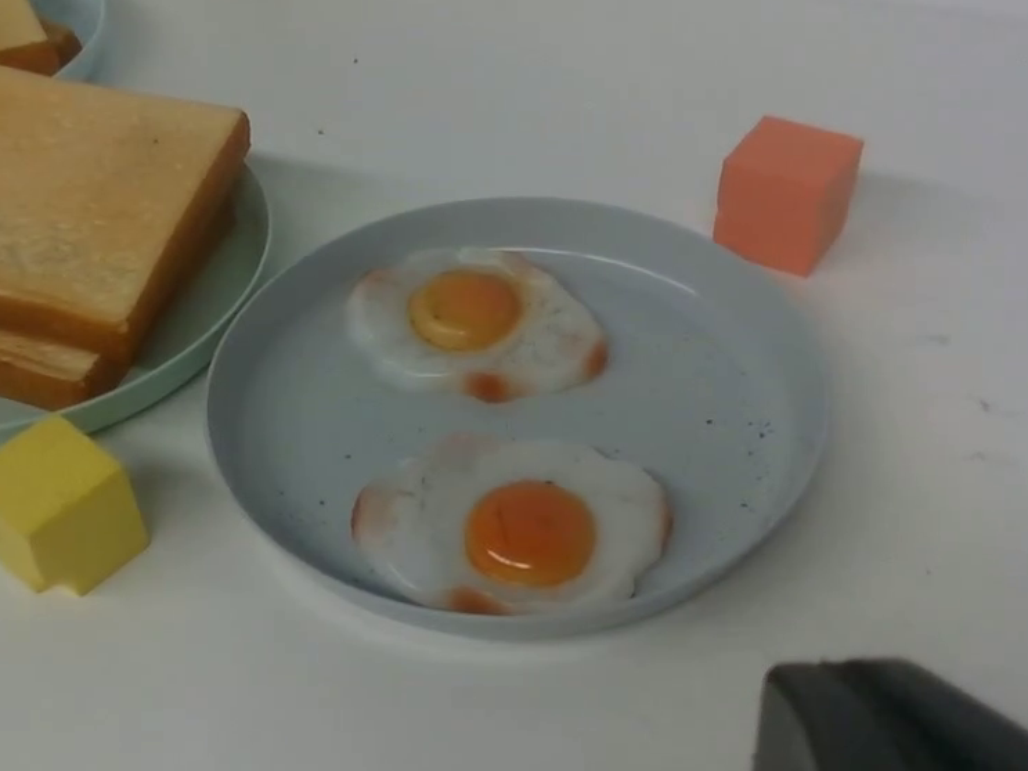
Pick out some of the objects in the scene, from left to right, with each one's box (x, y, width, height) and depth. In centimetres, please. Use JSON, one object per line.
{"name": "gray round plate", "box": [208, 198, 621, 442], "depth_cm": 39.7}
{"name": "fried egg", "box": [346, 248, 263, 155], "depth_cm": 41.6}
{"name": "fried egg", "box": [350, 433, 322, 182], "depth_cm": 35.9}
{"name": "orange cube", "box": [713, 116, 150, 159], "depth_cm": 41.5}

